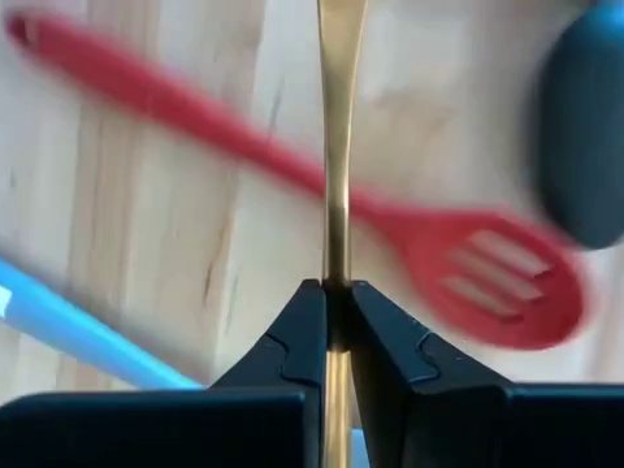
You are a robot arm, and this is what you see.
Report the depth value at the dark spoon at (605, 143). A rough figure will do.
Answer:
7 inches
Report the depth value at the slim gold-handled utensil at (337, 155). A rough figure will do.
Answer:
4 inches
Report the depth value at the blue utensil at (33, 312). A rough figure will do.
Answer:
7 inches
Report the depth value at the red slotted turner at (488, 245). A rough figure will do.
Answer:
8 inches
Report the depth value at the point at (90, 368). A rough figure will do.
Answer:
8 inches
Report the depth value at the point at (56, 273). A rough figure will do.
Answer:
7 inches
